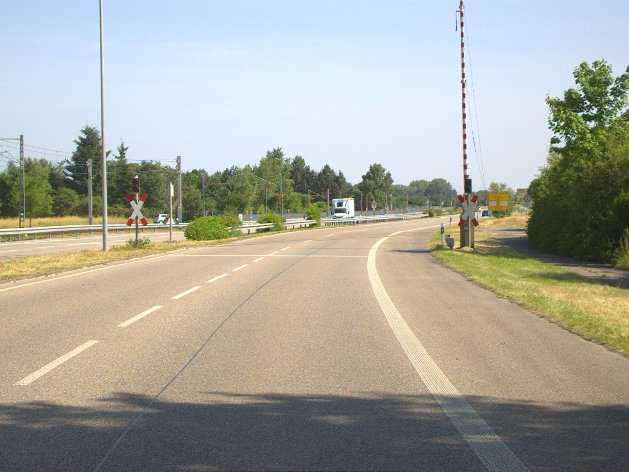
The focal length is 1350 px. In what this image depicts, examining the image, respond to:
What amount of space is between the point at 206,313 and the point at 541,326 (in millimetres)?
4911

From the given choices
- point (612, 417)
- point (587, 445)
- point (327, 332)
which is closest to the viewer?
point (587, 445)

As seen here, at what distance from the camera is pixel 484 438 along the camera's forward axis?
9.10 meters

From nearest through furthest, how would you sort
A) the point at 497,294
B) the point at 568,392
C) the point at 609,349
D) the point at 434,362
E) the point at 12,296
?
the point at 568,392 < the point at 434,362 < the point at 609,349 < the point at 12,296 < the point at 497,294

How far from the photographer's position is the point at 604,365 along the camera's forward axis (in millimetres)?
13524

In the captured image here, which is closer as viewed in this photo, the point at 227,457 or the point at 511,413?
the point at 227,457

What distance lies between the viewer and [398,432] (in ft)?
30.6

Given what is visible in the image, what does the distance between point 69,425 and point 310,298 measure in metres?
13.9

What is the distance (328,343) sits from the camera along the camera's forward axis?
15420 millimetres

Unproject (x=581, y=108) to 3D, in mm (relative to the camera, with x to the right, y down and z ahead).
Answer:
(9642, -4586, 48827)

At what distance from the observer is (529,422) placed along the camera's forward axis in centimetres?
977

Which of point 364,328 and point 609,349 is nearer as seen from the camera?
point 609,349

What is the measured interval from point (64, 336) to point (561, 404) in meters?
7.28

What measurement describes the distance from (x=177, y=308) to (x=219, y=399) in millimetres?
9852

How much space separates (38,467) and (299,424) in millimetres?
2247

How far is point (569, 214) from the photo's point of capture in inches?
2270

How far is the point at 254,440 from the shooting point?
898 centimetres

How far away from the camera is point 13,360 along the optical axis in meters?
13.5

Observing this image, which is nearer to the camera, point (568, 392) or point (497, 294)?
point (568, 392)

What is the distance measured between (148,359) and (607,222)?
125 feet

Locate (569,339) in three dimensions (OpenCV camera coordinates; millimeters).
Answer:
(3050, 1231, 16204)

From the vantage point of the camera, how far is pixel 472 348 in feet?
49.7

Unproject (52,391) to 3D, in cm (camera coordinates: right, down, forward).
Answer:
(-217, 128, 1116)
